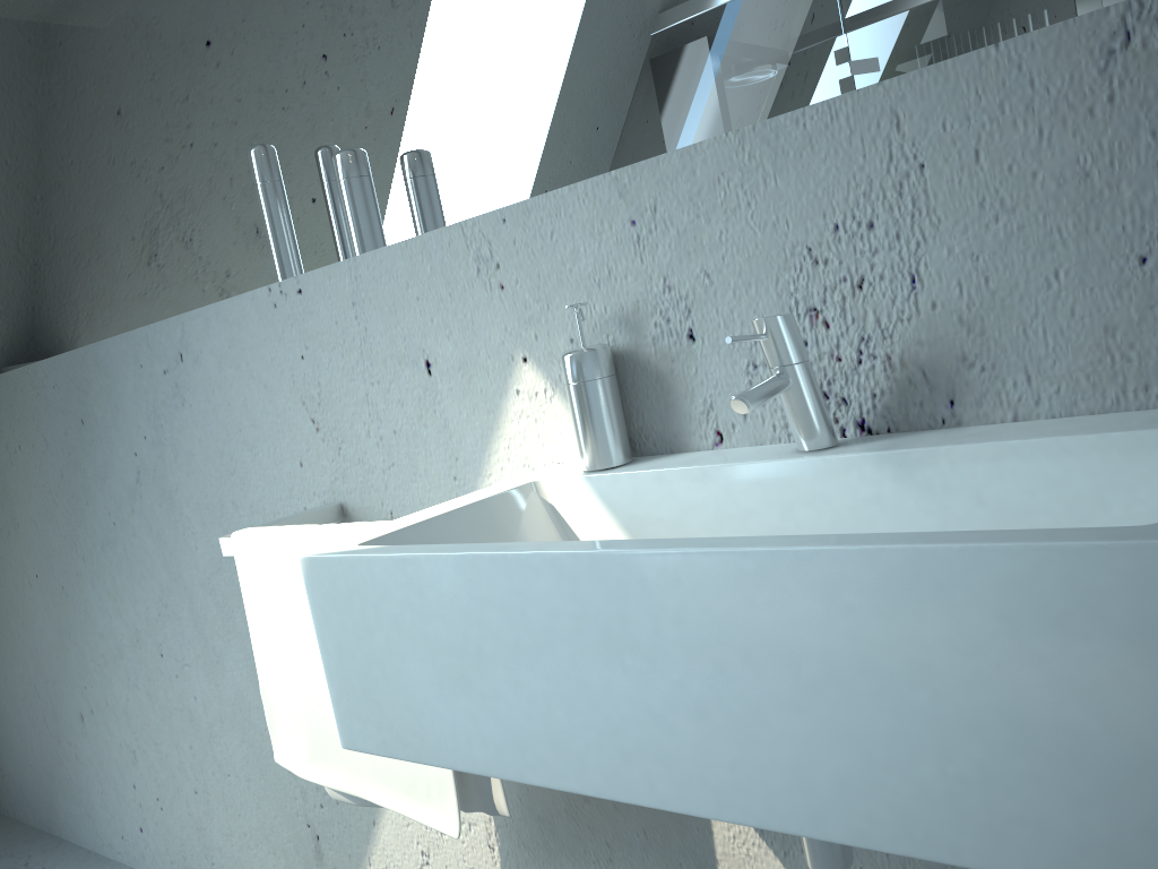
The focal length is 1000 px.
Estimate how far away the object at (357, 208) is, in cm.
151.0
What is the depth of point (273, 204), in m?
1.621
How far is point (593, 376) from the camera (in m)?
1.147
